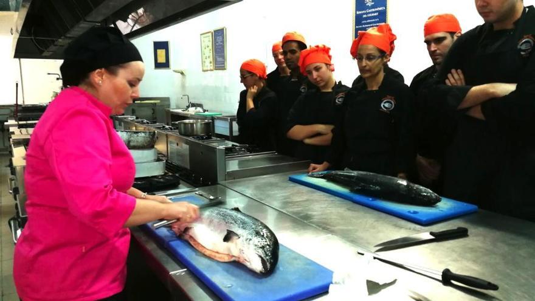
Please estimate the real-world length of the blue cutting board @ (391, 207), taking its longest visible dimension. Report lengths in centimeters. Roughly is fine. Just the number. 75
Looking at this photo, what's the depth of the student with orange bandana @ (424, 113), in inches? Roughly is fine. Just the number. 107
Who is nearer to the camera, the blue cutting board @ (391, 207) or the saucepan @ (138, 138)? blue cutting board
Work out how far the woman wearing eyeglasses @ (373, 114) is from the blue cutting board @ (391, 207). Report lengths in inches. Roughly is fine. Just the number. 27
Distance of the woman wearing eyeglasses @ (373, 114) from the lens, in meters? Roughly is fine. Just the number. 2.73
